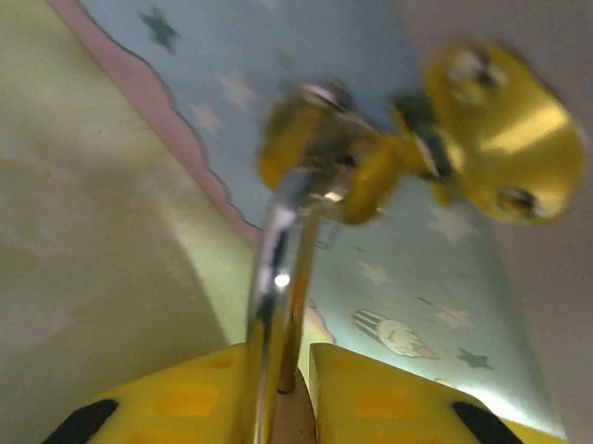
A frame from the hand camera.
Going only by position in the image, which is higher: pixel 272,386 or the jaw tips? the jaw tips
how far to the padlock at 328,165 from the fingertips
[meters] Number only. 0.054
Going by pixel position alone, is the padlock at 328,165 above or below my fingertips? above
